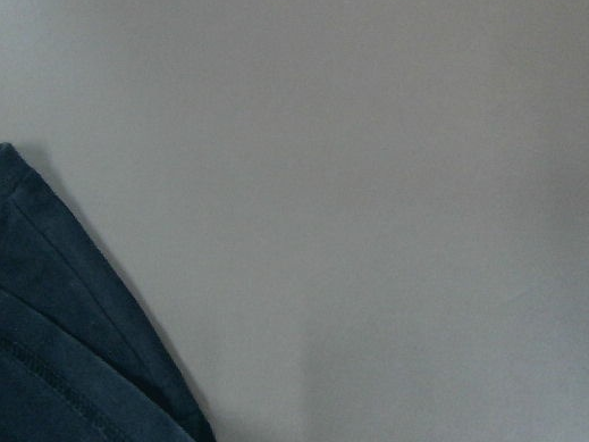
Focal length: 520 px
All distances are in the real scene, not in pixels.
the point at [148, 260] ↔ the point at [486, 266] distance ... 16.2 cm.
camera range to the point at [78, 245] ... 23.9 cm.
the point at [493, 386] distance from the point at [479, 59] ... 16.8 cm.
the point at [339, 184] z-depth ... 26.3 cm.
